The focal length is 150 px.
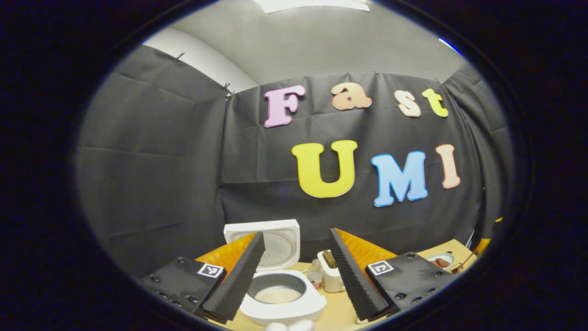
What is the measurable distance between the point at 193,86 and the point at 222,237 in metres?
1.255

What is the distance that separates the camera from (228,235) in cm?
40.2

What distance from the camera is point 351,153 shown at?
2.456 ft

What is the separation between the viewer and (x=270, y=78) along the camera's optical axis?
2454 mm

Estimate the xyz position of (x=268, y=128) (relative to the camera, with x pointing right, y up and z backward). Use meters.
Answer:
(-0.174, 0.296, -0.928)

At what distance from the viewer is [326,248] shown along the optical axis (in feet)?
2.423

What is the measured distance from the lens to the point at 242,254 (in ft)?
0.315

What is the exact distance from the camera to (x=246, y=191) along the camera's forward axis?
0.886 metres

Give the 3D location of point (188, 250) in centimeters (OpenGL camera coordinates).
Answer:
(-63.2, -56.3, -56.1)

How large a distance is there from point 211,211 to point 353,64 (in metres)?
3.044

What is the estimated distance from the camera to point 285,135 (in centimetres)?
88.8

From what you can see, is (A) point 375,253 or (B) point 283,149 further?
(B) point 283,149

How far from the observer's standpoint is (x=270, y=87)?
101.9cm

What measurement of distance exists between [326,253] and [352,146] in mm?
624

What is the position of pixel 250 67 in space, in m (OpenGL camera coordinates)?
(-0.843, 2.161, -2.096)

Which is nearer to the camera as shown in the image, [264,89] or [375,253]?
[375,253]

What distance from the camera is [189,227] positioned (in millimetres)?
632

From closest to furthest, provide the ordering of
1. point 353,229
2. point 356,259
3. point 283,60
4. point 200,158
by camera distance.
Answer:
point 356,259
point 353,229
point 200,158
point 283,60

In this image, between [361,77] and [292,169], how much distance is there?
0.924 m

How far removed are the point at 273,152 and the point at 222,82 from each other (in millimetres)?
1851

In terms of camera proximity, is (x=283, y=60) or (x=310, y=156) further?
(x=283, y=60)

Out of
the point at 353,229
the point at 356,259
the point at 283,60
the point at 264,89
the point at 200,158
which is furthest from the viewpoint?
the point at 283,60

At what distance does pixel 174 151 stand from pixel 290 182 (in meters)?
0.731
